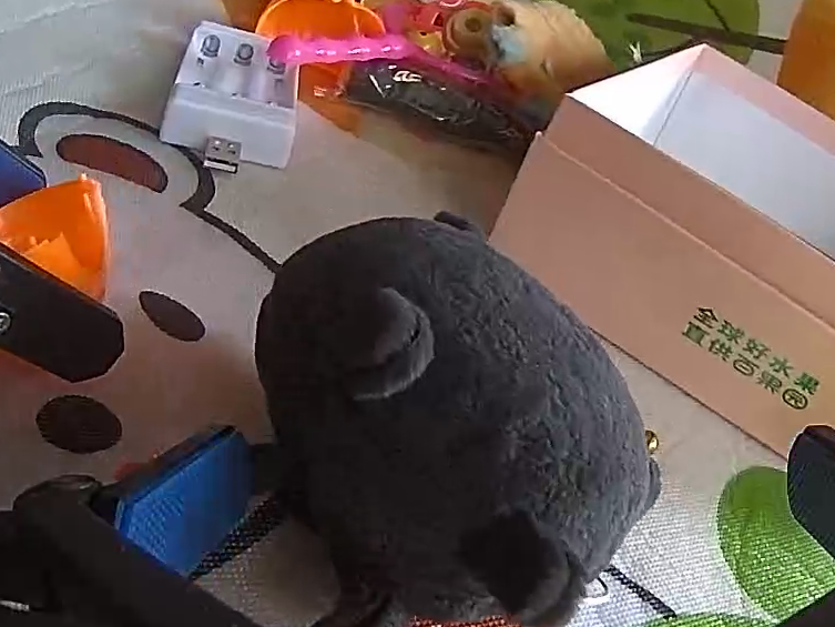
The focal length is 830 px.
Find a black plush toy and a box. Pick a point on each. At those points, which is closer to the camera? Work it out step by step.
Black plush toy: at (469, 465), depth ≈ 12.2 cm
Box: at (727, 234), depth ≈ 25.5 cm
Comparison: 12.2 < 25.5
Closer to the camera: black plush toy
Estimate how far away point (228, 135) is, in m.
0.279
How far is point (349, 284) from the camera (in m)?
0.127
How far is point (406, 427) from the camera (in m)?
0.123
